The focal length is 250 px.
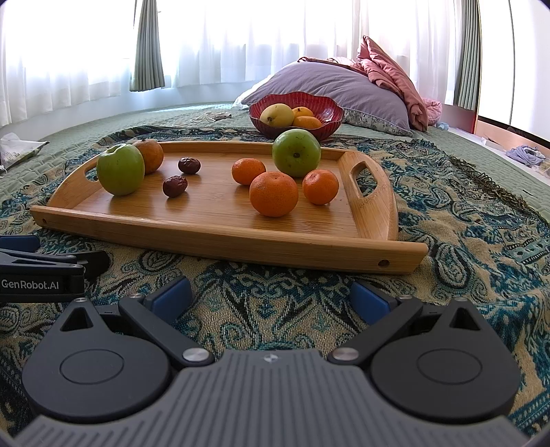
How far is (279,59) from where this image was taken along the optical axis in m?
1.410

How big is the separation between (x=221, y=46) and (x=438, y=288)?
1.787 m

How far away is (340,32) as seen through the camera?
4.061ft

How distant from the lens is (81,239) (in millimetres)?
188

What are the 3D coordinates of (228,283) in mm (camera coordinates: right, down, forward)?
(-28, 41, 158)

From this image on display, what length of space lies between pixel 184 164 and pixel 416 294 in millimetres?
278

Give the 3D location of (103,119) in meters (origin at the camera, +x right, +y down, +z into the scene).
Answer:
(-0.993, -0.584, 1.187)

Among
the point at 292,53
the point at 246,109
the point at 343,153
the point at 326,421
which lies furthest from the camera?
the point at 292,53

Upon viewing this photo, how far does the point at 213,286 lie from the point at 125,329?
8.3 centimetres

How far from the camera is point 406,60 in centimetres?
126.7

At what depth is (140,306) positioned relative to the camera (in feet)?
0.242

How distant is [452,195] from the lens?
27.7 cm

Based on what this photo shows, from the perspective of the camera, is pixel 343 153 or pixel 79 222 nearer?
pixel 79 222

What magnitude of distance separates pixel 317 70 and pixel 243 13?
0.889m

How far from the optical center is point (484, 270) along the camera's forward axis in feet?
0.488

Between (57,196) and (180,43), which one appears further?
(180,43)

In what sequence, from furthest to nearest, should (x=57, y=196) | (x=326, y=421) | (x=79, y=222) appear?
(x=57, y=196), (x=79, y=222), (x=326, y=421)

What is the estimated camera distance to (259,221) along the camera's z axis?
21.3 cm

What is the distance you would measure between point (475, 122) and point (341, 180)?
5.476ft

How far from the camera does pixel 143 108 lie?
1666 mm

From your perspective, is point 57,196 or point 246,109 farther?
point 246,109

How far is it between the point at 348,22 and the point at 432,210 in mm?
1571

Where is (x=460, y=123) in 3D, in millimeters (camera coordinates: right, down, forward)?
(1305, -661, 1336)
